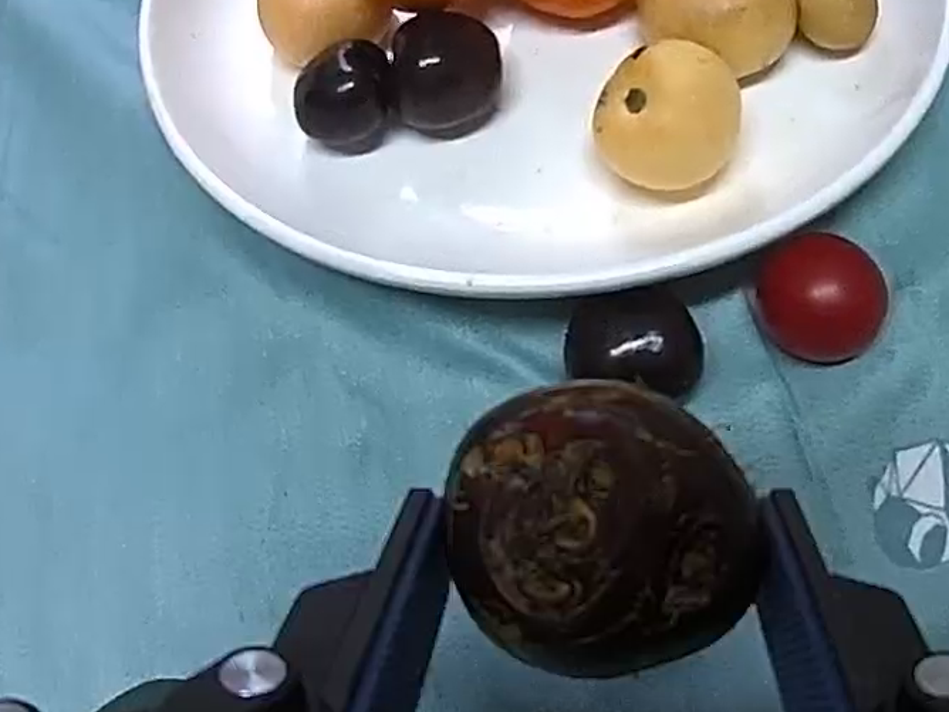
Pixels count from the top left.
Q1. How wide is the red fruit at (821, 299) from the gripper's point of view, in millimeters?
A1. approximately 33 millimeters

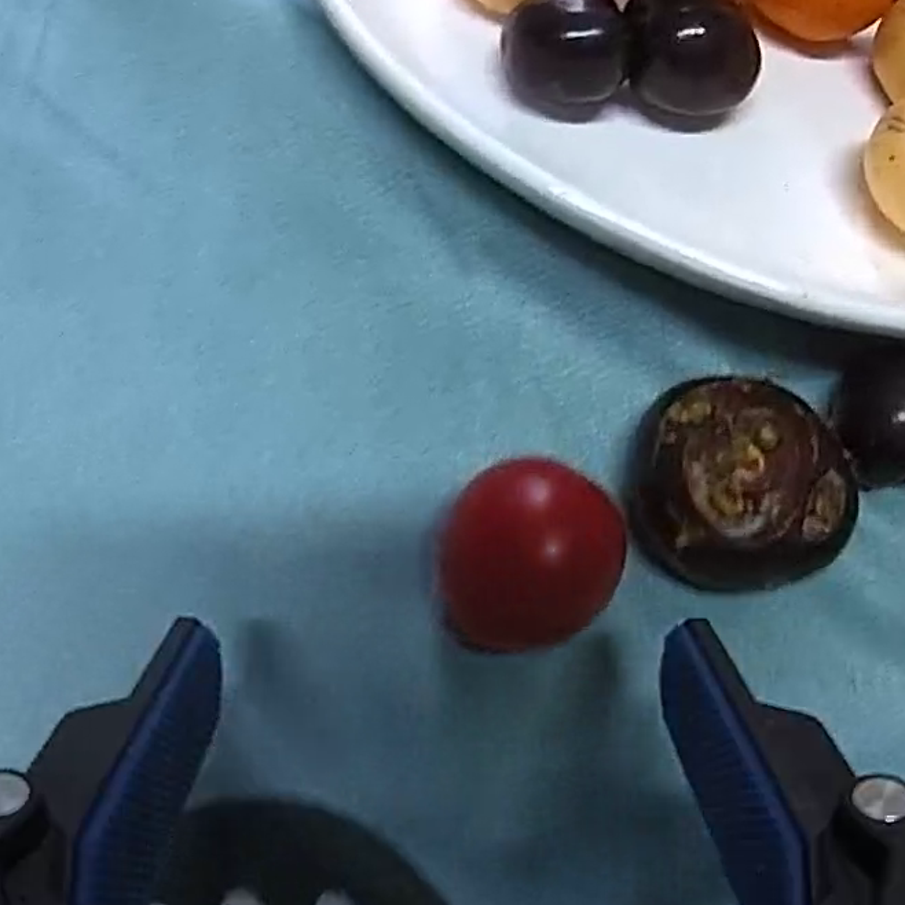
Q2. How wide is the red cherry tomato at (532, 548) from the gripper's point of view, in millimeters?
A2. approximately 30 millimeters

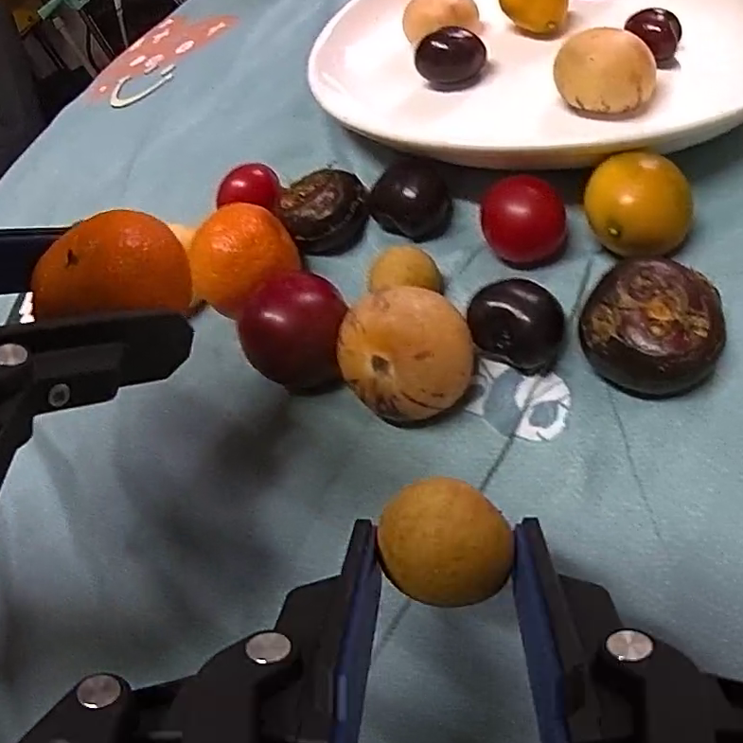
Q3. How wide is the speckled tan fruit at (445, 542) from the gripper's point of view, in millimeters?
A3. approximately 27 millimeters

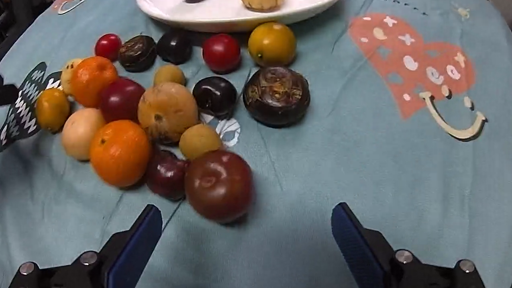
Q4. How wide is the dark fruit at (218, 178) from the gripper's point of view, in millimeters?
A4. approximately 36 millimeters

